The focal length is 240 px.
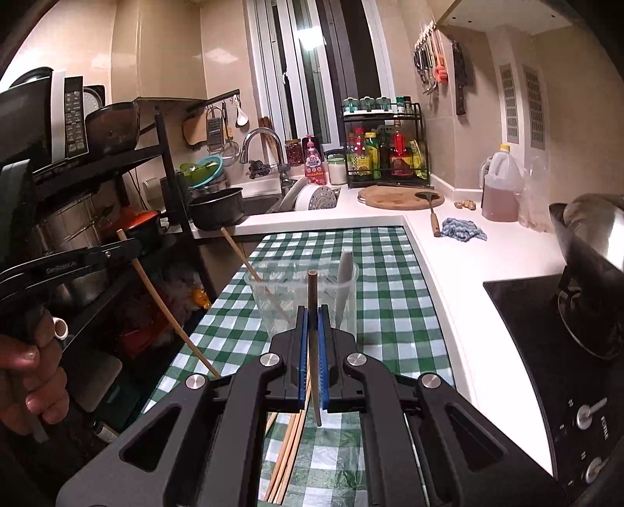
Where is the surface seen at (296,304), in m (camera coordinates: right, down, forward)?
(-0.021, 0.065, 0.314)

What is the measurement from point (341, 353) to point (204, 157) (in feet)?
5.108

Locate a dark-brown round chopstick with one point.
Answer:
(312, 335)

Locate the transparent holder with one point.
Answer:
[302,300]

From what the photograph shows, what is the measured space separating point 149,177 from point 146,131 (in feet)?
1.322

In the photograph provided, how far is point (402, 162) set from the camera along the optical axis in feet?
3.306

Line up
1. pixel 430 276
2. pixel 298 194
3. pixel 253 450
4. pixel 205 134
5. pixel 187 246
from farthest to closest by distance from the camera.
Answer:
pixel 205 134 → pixel 298 194 → pixel 187 246 → pixel 430 276 → pixel 253 450

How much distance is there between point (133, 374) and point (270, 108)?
1.490m

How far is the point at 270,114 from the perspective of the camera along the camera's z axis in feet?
4.086

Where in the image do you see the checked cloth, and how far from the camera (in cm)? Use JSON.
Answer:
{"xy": [390, 293], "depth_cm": 48.1}

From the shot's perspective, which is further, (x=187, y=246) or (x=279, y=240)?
(x=187, y=246)

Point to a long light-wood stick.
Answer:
(162,305)

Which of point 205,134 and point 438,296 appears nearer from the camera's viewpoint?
point 438,296

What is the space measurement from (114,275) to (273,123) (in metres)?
1.185

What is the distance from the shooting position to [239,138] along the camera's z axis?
1233 millimetres

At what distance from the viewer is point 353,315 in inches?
12.59

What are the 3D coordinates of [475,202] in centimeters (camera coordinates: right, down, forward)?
(60.8, -19.6, 72.7)

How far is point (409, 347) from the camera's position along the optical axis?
34.9 centimetres

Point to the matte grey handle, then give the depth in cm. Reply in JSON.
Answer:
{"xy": [343, 281], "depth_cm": 28.4}

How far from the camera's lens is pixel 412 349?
0.344 m

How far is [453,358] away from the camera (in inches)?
10.84

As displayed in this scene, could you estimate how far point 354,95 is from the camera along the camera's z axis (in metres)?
1.103

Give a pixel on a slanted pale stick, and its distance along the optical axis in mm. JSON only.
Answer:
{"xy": [240, 255], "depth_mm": 325}
